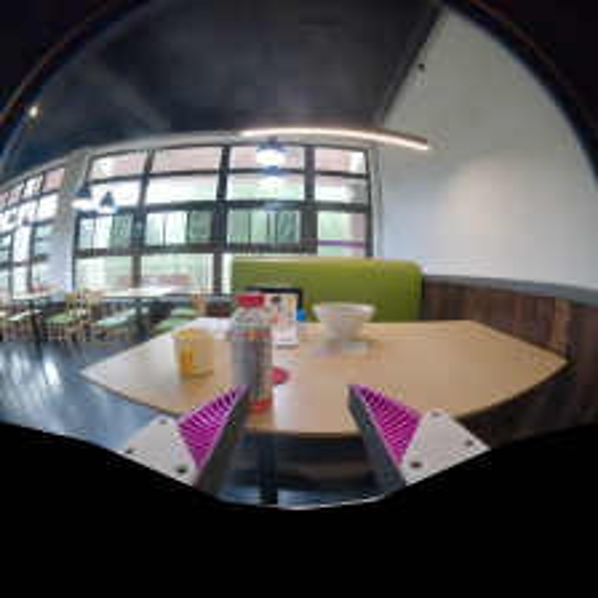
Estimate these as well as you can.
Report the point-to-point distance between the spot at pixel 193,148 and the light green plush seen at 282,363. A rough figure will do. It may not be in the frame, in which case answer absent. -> absent
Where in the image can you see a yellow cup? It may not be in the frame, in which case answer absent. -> 193,351
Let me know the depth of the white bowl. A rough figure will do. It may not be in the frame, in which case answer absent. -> Close to 2 feet.
